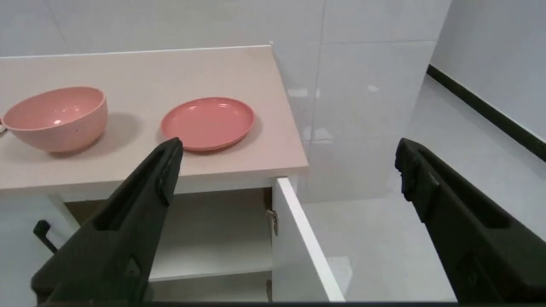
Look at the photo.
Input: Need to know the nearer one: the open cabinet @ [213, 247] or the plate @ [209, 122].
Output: It looks like the plate is nearer.
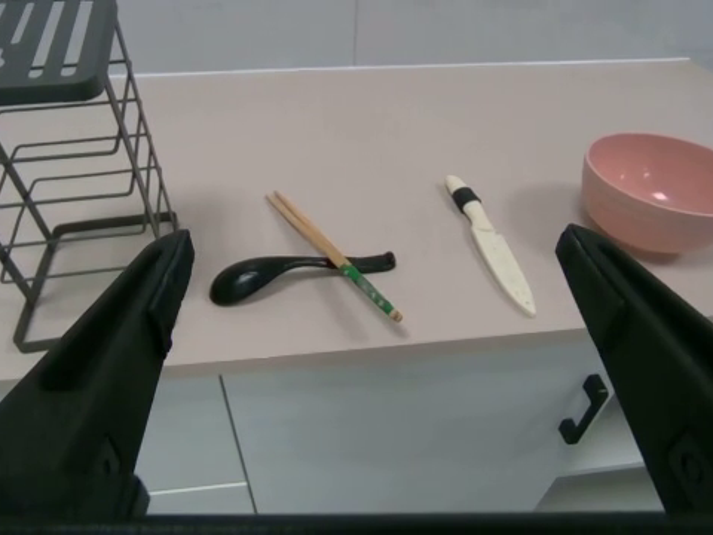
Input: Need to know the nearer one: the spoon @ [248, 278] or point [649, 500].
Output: It looks like the spoon @ [248, 278] is nearer.
